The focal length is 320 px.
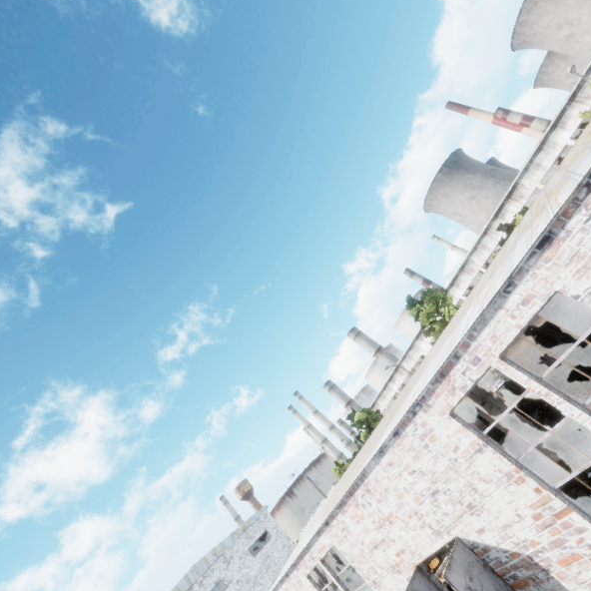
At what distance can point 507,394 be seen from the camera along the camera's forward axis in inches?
791

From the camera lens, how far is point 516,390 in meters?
16.3

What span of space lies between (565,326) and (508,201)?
23196mm

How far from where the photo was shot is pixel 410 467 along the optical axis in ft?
28.8

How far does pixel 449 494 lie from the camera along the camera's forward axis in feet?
26.8

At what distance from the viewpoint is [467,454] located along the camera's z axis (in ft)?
24.8

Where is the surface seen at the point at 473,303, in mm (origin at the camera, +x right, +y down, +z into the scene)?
(4861, 233, 8608)

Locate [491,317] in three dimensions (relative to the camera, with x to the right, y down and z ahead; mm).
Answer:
(4009, 459, 6444)

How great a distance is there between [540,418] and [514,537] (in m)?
11.0

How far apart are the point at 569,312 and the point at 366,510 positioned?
1356 cm

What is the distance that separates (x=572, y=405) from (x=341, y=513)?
8.57 m

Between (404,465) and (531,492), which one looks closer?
(531,492)

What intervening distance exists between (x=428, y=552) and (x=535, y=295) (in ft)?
26.7

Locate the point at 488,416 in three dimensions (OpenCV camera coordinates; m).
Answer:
(6.14, 3.84, 10.01)

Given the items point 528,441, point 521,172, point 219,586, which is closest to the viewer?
point 528,441

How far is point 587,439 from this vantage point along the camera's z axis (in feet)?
35.2

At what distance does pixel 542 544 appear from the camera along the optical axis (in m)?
6.96

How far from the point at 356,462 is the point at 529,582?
754cm

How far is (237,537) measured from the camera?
117 ft

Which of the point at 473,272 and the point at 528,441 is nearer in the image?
the point at 528,441

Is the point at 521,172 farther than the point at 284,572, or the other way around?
the point at 521,172

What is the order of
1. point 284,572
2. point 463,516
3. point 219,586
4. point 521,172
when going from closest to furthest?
point 463,516 < point 284,572 < point 521,172 < point 219,586

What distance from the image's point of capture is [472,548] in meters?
8.15
